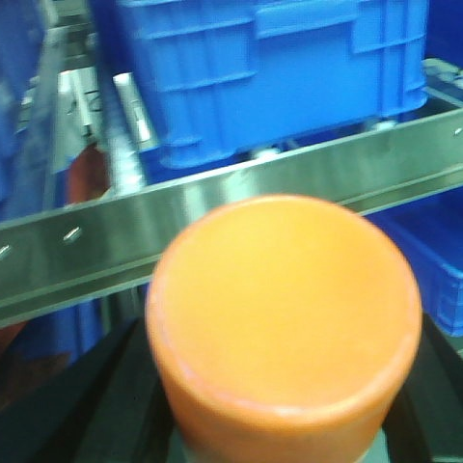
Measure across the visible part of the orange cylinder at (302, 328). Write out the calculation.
Real size ≈ 4.6 cm
Edge pixels: (147, 328), (421, 328)
Size in the image = 421 - 147 = 274 px
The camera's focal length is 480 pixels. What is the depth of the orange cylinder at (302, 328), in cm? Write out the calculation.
Distance from the camera = focal length · real size / size in the image = 480 · 4.6 / 274 = 8.1 cm
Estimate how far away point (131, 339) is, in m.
0.100
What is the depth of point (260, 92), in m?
0.502
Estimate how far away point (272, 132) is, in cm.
52.8
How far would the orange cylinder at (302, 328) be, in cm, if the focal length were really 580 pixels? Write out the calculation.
Distance from the camera = focal length · real size / size in the image = 580 · 4.6 / 274 = 9.7 cm
